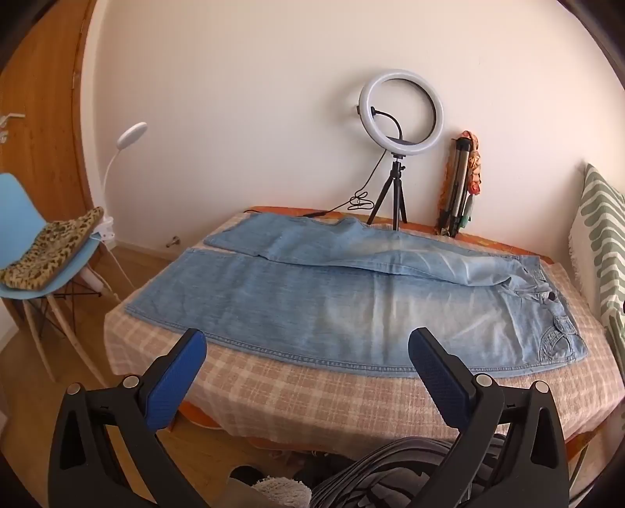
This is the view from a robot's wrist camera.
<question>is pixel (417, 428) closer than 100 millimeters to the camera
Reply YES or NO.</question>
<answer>NO</answer>
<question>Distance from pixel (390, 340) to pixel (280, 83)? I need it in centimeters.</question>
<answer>73.2 centimeters</answer>
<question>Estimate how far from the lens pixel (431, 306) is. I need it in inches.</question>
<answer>14.9 inches</answer>
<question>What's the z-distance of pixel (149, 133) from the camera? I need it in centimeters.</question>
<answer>78.8 centimeters</answer>
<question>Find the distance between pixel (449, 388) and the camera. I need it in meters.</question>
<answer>0.064 meters</answer>
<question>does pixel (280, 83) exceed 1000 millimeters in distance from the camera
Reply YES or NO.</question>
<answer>NO</answer>
